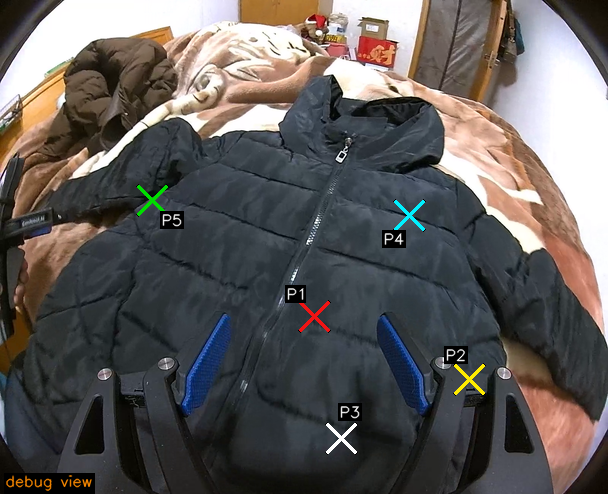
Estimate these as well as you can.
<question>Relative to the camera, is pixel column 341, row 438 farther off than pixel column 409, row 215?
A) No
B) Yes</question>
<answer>A)</answer>
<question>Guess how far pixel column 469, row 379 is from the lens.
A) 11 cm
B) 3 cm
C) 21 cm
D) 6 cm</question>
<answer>D)</answer>
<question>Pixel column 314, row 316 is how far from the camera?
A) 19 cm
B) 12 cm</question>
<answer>A)</answer>
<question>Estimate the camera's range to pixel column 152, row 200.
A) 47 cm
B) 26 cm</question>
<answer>B)</answer>
